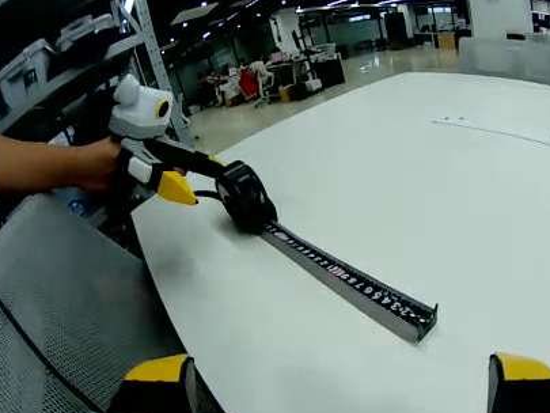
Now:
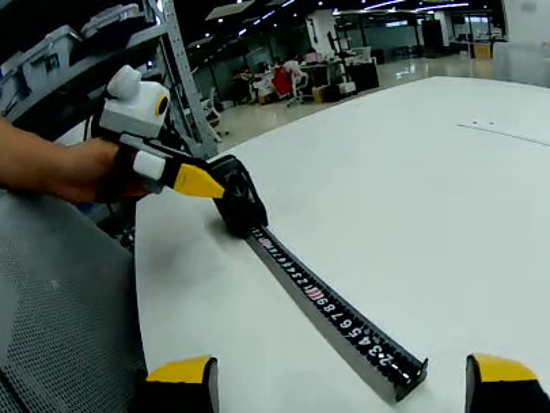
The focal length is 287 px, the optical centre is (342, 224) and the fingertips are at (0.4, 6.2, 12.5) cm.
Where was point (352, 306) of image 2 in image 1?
[371, 276]
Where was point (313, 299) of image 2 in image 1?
[338, 276]
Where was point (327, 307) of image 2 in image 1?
[350, 280]
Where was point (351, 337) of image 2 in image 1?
[375, 299]
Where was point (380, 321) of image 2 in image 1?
[394, 286]
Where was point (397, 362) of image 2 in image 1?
[413, 311]
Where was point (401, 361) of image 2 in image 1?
[417, 311]
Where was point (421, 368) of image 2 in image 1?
[433, 313]
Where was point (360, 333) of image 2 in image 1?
[381, 295]
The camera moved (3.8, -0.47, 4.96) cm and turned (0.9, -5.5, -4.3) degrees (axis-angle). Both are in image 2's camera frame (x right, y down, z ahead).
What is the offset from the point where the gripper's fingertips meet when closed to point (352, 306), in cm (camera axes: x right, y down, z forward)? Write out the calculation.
In image 1: (371, 276)
Lens distortion: small
Corrected for the turn = (371, 276) rotated by (-0.9, 5.5, 4.3) degrees = (395, 285)
Shift in x = 395 - 352 = 43 px
Pixels from centre = 395 - 342 = 53 px
Depth = (focal length * move right - pixels from centre * move ahead) / shift = (287 * 3.8 - 53 * 4.96) / 43 = (1090.6 - 262.88) / 43 = 827.72 / 43 = 19.2 cm
Right of the camera ~ 0.7 cm
Down from the camera ~ 5.7 cm
Offset = (right, down, depth) - fingertips = (0.7, 5.7, 19.2) - (0.4, 6.2, 12.5) = (0.3, -0.5, 6.7) cm
Is that point where the fingertips would close? no
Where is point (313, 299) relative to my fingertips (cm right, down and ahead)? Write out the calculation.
In image 1: (338, 276)
Lens distortion: small
Corrected for the turn = (338, 276) rotated by (-0.9, 5.5, 4.3) degrees = (362, 281)
Shift in x = 362 - 313 = 49 px
Pixels from centre = 362 - 342 = 20 px
Depth = (focal length * move right - pixels from centre * move ahead) / shift = (287 * 3.8 - 20 * 4.96) / 49 = (1090.6 - 99.2) / 49 = 991.4 / 49 = 20.2 cm
Right of the camera = (x - centre x) * depth / focal length = (313 - 342) * 20.2 / 287 = -2.0 cm
Down from the camera = (y - centre y) * depth / focal length = (299 - 224) * 20.2 / 287 = 5.3 cm
Offset = (right, down, depth) - fingertips = (-2.0, 5.3, 20.2) - (0.4, 6.2, 12.5) = (-2.4, -0.9, 7.7) cm
Is that point where the fingertips would close? no
